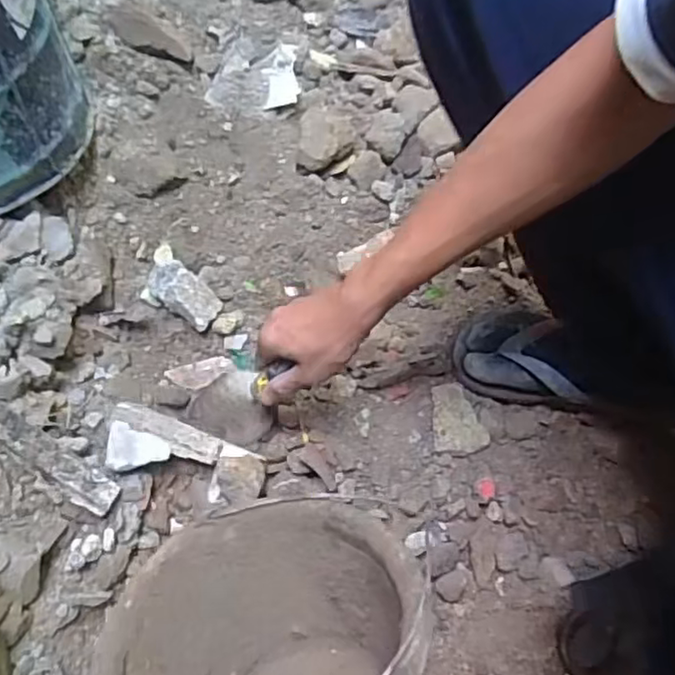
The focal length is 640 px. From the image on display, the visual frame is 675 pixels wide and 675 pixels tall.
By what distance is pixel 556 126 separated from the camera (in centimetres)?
38.4

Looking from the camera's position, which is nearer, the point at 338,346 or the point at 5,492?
the point at 338,346

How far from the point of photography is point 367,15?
2.930 ft

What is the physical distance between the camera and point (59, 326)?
62.2 cm

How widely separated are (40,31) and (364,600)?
0.597m

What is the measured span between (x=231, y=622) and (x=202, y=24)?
0.757 meters

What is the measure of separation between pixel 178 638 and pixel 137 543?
0.120 metres

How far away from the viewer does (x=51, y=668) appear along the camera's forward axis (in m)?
0.531

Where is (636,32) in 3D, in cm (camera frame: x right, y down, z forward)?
(12.9, -13.1, 29.2)

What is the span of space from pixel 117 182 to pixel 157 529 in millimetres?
393

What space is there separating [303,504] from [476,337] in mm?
259

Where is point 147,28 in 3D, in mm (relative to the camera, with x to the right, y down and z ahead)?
(-230, -369, 790)

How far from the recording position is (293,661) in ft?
1.883

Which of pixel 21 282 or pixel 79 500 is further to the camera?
pixel 21 282

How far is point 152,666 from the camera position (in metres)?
0.481

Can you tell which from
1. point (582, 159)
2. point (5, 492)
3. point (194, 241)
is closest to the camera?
point (582, 159)

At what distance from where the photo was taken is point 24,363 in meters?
0.601

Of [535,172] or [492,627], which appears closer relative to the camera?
[535,172]

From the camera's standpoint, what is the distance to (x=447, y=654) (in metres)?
0.597

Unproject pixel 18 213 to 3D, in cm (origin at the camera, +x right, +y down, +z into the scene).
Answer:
(-33.4, -12.8, 66.8)

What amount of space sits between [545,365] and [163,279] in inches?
16.23

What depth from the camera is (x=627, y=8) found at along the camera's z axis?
294 millimetres

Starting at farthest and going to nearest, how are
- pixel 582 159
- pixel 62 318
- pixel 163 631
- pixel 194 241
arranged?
1. pixel 194 241
2. pixel 62 318
3. pixel 163 631
4. pixel 582 159
